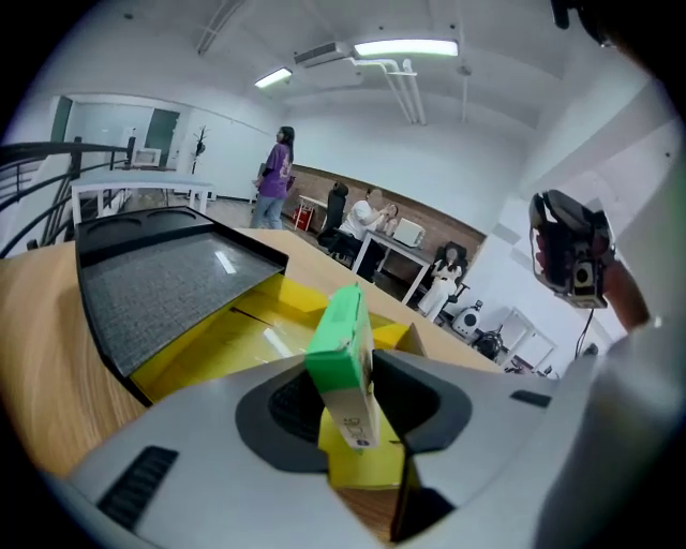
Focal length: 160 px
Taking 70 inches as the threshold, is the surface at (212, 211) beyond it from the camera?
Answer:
Yes
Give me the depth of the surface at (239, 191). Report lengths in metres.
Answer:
3.963 metres
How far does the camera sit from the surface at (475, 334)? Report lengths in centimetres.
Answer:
211.5 centimetres
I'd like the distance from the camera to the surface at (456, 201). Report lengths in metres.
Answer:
2.153 metres
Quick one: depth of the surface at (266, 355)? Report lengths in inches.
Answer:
6.6 inches
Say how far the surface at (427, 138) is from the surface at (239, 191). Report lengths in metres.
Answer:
4.872 metres
